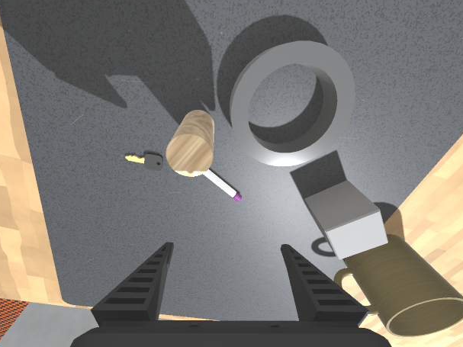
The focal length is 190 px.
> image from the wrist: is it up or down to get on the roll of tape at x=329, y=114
Needs to go up.
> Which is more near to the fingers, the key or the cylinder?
Looks like the cylinder.
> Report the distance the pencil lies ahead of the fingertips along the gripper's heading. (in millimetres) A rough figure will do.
Around 90 millimetres to go.
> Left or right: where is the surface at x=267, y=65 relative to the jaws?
From what I can see, right.
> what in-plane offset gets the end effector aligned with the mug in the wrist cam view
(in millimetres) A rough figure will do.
It needs 202 millimetres to the right and 113 millimetres down.
